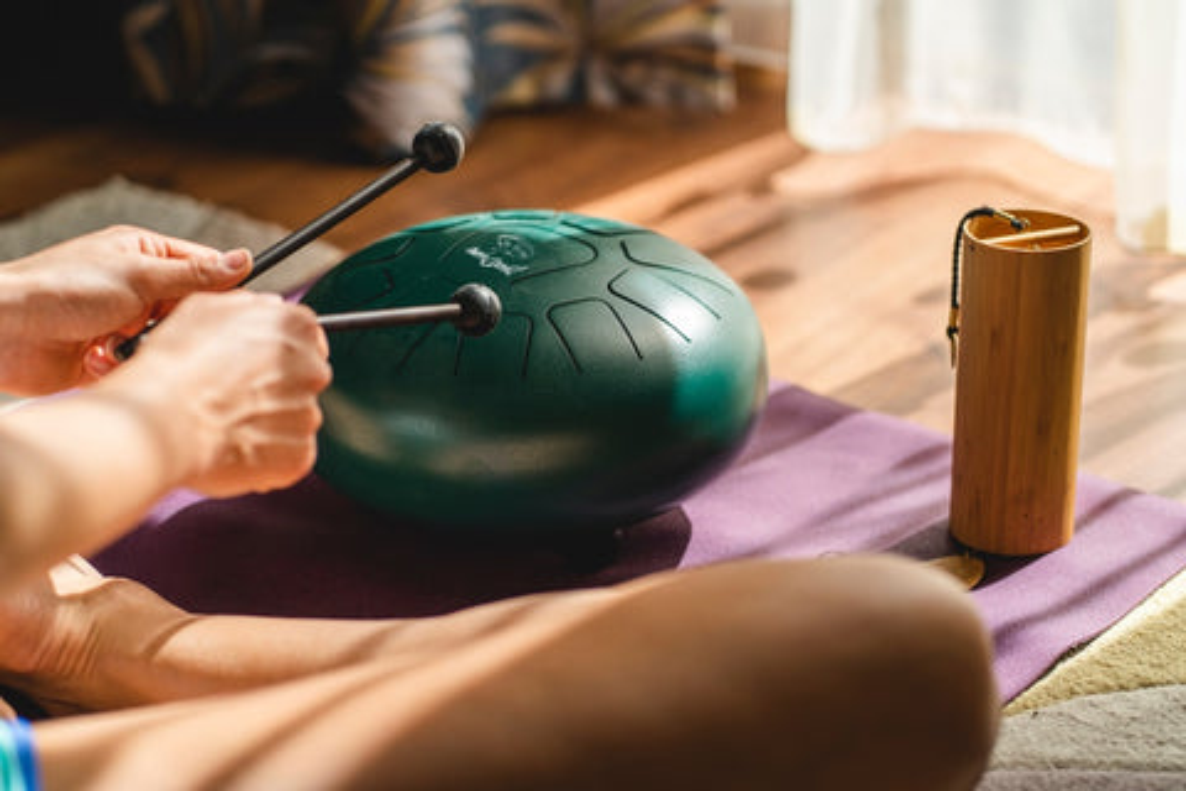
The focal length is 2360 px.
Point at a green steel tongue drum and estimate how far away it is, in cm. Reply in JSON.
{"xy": [542, 379], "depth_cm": 116.6}
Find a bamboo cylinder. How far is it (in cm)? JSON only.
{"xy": [1019, 384], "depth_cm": 119.1}
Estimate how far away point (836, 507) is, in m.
1.30
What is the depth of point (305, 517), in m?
1.32
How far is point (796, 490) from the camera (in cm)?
132.4
